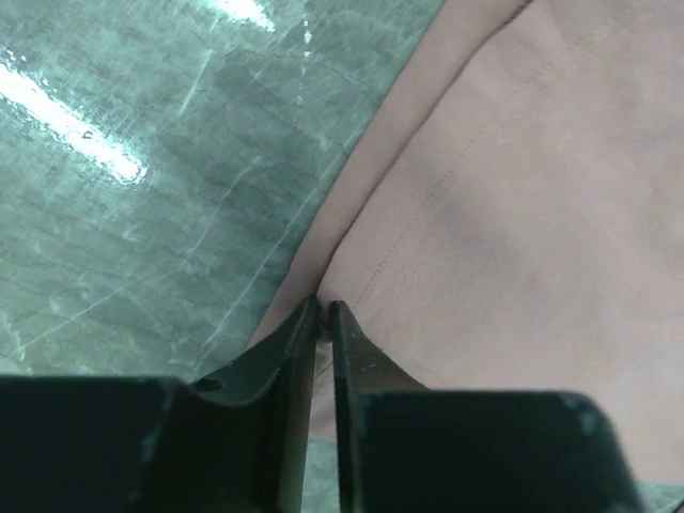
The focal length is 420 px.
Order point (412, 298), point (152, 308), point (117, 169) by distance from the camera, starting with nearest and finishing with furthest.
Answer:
1. point (117, 169)
2. point (152, 308)
3. point (412, 298)

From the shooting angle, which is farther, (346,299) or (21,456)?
(346,299)

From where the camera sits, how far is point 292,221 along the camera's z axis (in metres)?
0.142

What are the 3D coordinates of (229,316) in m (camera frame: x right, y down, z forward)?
(-0.040, 0.021, 0.150)

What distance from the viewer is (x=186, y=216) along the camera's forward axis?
0.132 m

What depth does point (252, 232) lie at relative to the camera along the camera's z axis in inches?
5.50

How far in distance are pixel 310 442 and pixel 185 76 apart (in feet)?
0.503

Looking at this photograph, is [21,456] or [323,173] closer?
[21,456]

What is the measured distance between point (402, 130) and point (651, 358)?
19.2 centimetres

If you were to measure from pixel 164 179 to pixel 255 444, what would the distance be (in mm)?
93

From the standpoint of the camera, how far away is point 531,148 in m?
0.151

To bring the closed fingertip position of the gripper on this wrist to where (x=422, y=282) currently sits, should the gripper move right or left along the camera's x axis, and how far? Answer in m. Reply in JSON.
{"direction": "right", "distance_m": 0.038}

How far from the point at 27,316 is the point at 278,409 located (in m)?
0.103

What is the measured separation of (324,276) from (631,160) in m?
0.128

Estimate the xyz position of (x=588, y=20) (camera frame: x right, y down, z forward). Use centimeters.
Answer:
(8.0, -7.7, 13.4)

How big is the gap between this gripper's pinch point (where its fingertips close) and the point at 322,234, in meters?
0.026

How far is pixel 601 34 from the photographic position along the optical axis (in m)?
0.136

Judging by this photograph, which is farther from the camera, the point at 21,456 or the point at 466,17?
the point at 466,17

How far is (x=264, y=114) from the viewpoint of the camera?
12.6 cm

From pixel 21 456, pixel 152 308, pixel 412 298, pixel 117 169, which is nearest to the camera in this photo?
pixel 21 456

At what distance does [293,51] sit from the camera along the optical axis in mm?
121

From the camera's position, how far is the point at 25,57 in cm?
10.5

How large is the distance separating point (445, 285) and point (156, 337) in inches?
4.33

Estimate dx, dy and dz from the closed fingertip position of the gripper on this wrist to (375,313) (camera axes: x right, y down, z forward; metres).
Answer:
(0.020, 0.004, 0.014)

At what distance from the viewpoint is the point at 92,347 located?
0.141 m

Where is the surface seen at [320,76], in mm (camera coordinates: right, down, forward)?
(-6, -55, 125)

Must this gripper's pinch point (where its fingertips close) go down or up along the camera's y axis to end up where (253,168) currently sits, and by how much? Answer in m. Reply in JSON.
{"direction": "up", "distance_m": 0.046}
